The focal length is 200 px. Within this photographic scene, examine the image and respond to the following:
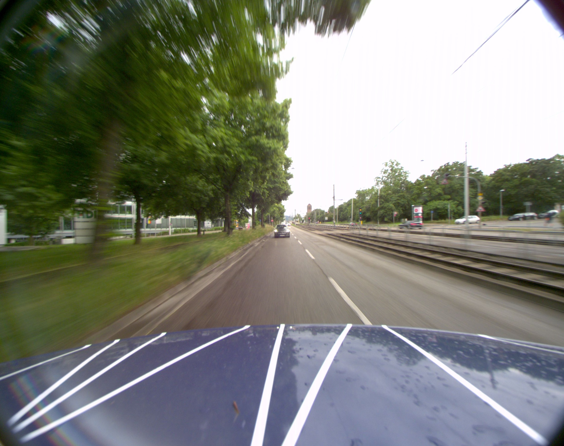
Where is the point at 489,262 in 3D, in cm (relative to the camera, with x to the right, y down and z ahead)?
(679, 122, 652)

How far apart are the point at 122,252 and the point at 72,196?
12.5m

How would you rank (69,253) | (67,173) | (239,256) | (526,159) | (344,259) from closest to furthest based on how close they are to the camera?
(344,259) < (239,256) < (67,173) < (69,253) < (526,159)

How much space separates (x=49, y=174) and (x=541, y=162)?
73834mm

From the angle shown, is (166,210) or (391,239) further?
(166,210)

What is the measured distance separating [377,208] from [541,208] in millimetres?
31636

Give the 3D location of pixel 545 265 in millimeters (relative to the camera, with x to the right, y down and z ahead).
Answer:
(7748, 1181, 5855)

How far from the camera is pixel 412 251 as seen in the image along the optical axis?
1007 centimetres

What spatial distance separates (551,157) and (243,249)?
7043 cm

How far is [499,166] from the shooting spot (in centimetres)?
4825

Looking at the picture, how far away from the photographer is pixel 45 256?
1072 centimetres

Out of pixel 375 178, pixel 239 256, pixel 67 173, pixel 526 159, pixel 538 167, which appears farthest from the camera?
pixel 375 178

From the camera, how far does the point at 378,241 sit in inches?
565

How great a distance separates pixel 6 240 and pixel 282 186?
98.7 ft

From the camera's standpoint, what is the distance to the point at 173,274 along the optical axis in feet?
13.3

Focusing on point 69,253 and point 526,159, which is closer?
point 69,253

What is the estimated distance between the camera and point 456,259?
7807 mm

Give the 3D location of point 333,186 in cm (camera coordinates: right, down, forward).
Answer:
(1330, -1027, 5200)

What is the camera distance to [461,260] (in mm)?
7642

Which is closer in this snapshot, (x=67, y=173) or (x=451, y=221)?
(x=67, y=173)

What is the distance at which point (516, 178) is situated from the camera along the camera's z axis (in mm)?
44157

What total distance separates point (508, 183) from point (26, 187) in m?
76.0

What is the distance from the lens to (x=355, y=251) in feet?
33.4
